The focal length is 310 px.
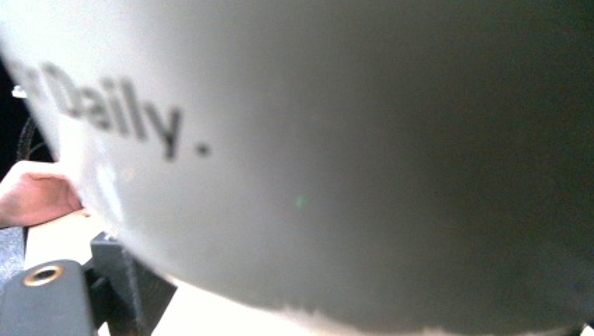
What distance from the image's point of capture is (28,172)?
0.355 m

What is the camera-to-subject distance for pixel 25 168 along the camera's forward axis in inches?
13.91

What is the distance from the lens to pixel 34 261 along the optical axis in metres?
0.354

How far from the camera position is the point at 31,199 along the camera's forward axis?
37.5 cm

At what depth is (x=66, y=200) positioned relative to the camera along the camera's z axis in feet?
1.367

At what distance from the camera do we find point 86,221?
416mm
